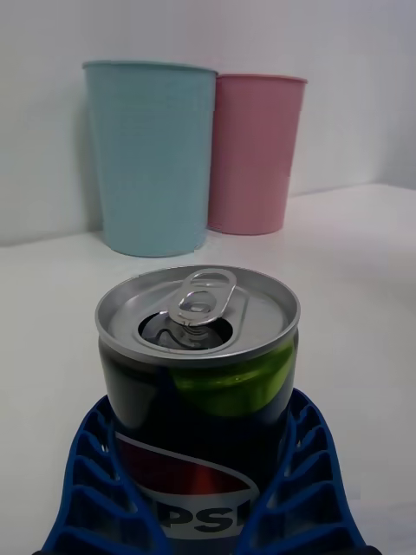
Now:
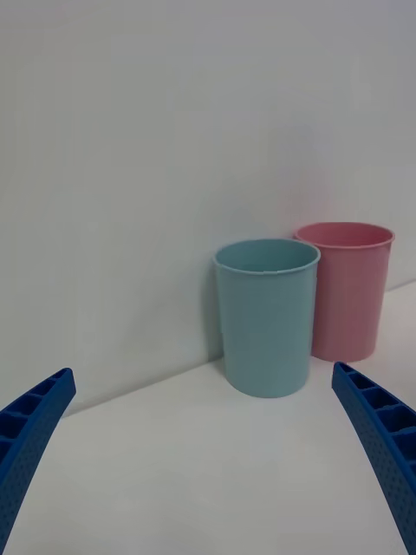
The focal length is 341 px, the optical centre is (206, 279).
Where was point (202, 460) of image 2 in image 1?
[46, 305]
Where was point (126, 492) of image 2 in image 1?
out of view
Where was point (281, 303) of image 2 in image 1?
[164, 116]
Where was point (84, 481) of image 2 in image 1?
out of view
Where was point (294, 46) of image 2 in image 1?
out of view
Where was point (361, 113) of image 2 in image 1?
out of view
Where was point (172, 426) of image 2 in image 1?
[17, 279]
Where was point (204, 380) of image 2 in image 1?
[76, 244]
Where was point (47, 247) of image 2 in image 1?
out of view
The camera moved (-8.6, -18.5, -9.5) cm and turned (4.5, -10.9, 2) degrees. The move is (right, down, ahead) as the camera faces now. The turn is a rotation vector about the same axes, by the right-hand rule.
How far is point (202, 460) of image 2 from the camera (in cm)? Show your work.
Same point in image 1: (46, 305)
Lens distortion: small
Without the rotation = (46, 305) rotated by (-4.5, 10.9, -2) degrees = (120, 334)
Disparity in y = 334 - 460 = -126 px
Pixels from centre = 334 - 279 = 55 px
Depth = (focal length * move down - pixels from centre * move ahead) / disparity = (341 * (-18.5) - 55 * (-9.5)) / (-126) = (-6308.5 - (-522.5)) / (-126) = -5786 / (-126) = 45.9 cm
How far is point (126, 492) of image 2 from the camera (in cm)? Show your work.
Same point in image 1: out of view, so can't triangulate
Depth by eye: about 42.2 cm
